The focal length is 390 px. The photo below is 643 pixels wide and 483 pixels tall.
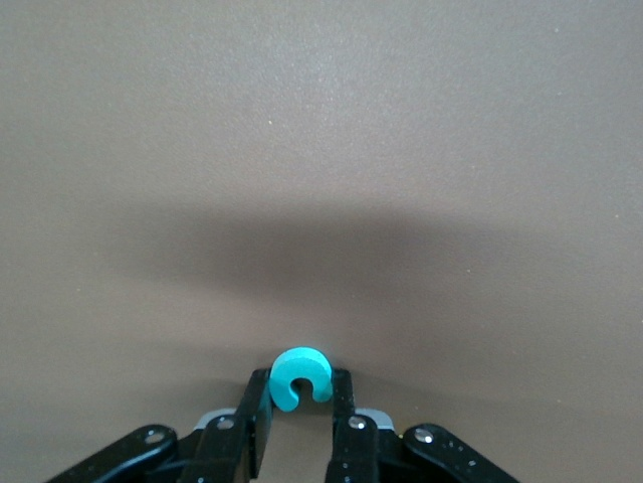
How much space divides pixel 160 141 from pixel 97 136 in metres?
0.02

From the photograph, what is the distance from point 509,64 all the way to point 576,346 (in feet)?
0.36

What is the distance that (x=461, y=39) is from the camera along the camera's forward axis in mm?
132

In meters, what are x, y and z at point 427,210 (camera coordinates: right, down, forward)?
(0.038, -0.013, 0.144)

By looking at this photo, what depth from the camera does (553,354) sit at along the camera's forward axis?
155 millimetres

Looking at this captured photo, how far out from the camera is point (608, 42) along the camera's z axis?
0.13 metres

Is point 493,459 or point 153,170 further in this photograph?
point 493,459

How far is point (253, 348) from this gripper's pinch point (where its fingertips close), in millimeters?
30

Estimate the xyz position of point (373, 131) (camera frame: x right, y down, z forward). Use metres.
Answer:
(0.017, -0.041, 0.138)

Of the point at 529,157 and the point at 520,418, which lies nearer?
the point at 529,157

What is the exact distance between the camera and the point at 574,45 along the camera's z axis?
0.13m

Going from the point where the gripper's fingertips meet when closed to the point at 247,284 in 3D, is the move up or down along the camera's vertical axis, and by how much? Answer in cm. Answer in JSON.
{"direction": "up", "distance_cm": 4.8}

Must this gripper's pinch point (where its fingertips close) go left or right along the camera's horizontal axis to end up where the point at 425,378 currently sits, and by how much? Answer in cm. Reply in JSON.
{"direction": "right", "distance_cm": 5.1}

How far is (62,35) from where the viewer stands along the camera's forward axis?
0.13 m

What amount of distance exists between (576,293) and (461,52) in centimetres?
10.0

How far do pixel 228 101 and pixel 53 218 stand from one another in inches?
3.12

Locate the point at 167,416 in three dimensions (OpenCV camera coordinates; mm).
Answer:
(-65, 70, 160)

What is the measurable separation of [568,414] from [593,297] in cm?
5.1

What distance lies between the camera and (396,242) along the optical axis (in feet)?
0.48

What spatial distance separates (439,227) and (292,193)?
56 millimetres

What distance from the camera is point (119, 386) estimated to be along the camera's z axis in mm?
158

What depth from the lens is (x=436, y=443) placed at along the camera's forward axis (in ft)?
0.35

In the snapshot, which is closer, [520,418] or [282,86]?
[282,86]

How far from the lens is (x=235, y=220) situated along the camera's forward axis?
14.4 centimetres

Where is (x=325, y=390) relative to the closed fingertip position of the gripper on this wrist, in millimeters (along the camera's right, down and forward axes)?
(10, -7, -15)
